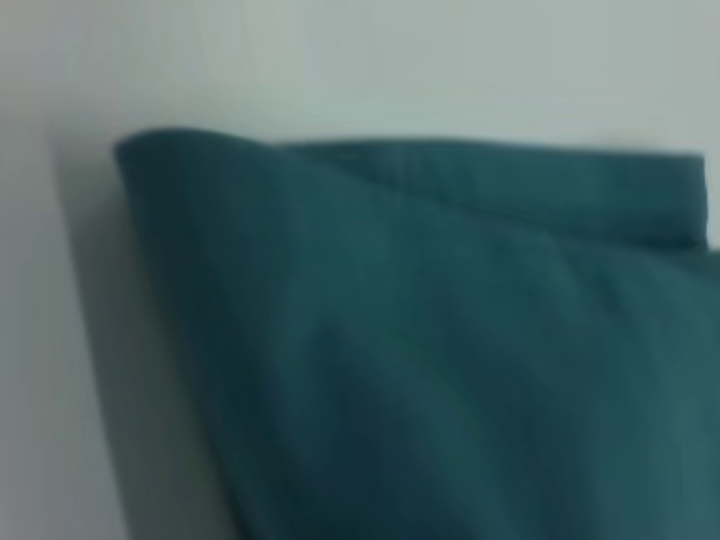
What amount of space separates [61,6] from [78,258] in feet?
0.179

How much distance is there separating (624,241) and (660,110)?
0.070 meters

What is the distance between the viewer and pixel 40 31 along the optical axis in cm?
23.4

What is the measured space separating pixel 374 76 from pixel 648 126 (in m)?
0.143

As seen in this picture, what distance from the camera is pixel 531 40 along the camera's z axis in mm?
372

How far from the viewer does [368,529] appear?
0.232m

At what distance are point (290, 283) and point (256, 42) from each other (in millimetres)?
71

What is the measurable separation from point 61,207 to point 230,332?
4.2 centimetres

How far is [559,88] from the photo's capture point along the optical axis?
377mm

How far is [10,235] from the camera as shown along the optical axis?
217 mm

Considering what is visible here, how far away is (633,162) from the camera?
0.394 metres

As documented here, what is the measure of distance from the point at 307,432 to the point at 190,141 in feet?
0.215

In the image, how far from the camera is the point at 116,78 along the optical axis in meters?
0.246

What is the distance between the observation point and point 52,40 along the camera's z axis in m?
0.236

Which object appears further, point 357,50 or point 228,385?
point 357,50

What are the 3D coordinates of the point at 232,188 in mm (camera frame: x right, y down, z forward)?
(-27, -17, 239)

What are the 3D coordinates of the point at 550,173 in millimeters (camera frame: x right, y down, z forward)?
(58, -29, 356)

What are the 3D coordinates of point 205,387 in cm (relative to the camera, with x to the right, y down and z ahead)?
(-3.2, 2.4, 23.6)

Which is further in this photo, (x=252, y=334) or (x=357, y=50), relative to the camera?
(x=357, y=50)

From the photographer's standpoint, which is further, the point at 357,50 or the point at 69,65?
the point at 357,50

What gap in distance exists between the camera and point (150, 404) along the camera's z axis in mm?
231
